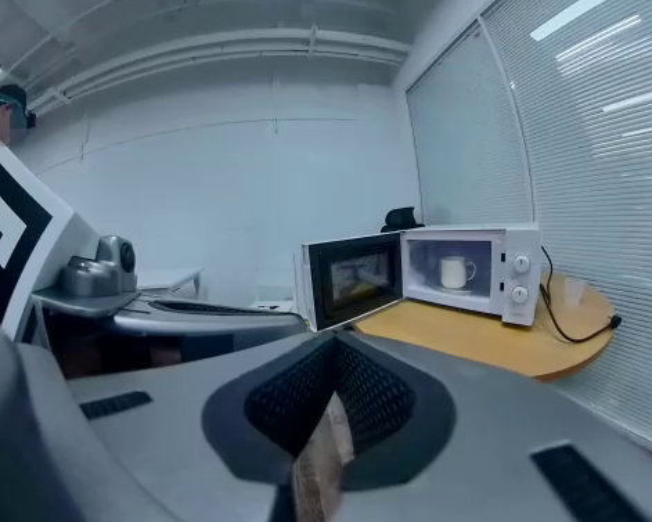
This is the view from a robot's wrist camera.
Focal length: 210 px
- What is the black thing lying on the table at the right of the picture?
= A power cord with a plug
- The cup at (454, 273) to the spot at pixel (399, 176), how far in m? Digits only.
= 1.83
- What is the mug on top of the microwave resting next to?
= The mug isn't on top of the microwave; it's inside it.
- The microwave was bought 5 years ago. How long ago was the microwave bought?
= It was bought 5 years ago.
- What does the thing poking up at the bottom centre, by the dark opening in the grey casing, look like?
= It looks like a rough, brownish strip.
- Report the depth value at the cup at (454, 273). In m, please. Digits only.
= 0.64
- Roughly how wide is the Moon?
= About 3,475 kilometres across
